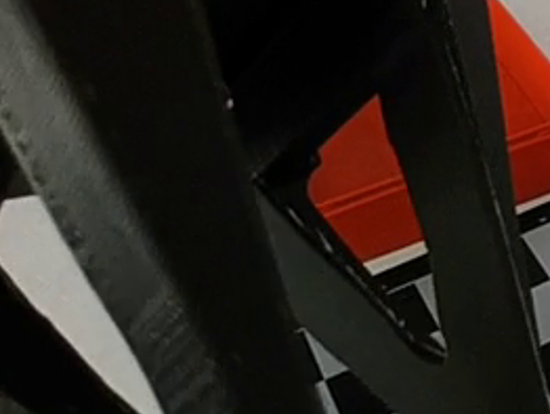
From the lens, the surface at <1, 190> is about 8.0 centimeters away.
The distance between the lens and the surface at <448, 47> is 9.7 centimeters.
The surface at <15, 320> appears at a camera distance of 8.0 centimeters.
The surface at <387, 89> appears at a camera distance of 10.4 centimeters.
Of the surface at <336, 265> and the surface at <517, 408>, the one farther from the camera is the surface at <336, 265>.
The 3D distance between the surface at <387, 89> and the surface at <448, 47> comes to 1.1 centimeters.
The surface at <150, 177> has a depth from the camera of 5.3 centimeters.
